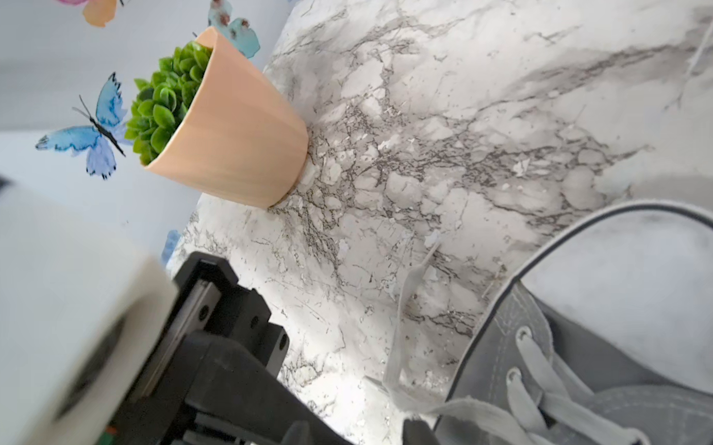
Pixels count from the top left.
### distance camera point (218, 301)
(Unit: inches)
approx. 5 inches

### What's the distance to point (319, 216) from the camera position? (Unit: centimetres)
approx. 33 centimetres

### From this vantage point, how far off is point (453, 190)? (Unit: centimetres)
approx. 24 centimetres

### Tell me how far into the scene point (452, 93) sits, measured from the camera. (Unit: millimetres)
approx. 271 millimetres

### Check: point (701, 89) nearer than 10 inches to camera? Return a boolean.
true

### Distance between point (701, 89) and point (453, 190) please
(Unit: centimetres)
approx. 12 centimetres

